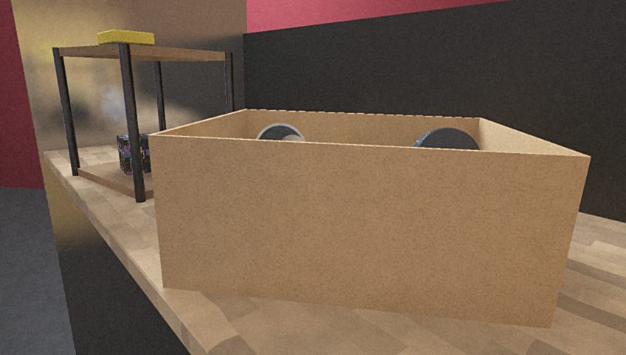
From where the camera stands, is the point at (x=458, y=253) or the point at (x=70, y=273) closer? point at (x=458, y=253)
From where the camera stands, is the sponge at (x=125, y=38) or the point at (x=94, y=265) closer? sponge at (x=125, y=38)
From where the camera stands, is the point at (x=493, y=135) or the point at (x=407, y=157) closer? point at (x=407, y=157)
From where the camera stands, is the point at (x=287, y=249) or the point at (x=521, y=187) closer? point at (x=521, y=187)
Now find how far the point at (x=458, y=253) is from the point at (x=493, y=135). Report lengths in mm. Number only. 253
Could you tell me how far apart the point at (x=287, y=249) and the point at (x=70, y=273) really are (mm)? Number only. 1126
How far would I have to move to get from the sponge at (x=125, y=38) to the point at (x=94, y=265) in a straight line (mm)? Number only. 870
